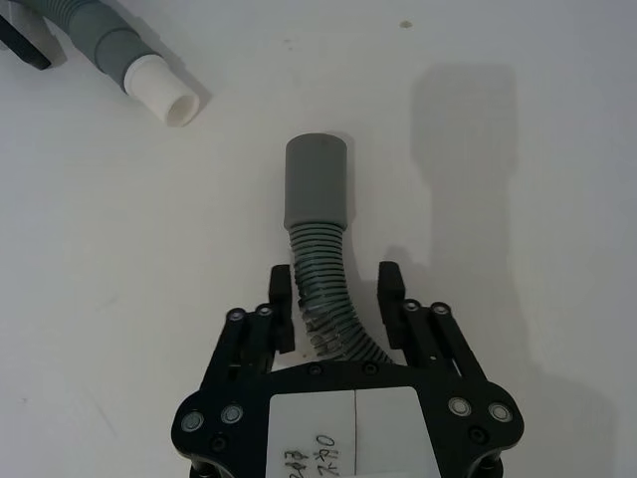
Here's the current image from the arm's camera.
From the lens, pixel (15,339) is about 20.5 centimetres away.
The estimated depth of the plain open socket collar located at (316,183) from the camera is 17.4 centimetres.
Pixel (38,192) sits 21.9 centimetres from the camera.
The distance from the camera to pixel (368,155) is 19.5 centimetres.
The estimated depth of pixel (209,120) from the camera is 21.1 centimetres.
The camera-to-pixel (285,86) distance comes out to 20.8 centimetres.
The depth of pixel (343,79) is 20.4 centimetres.
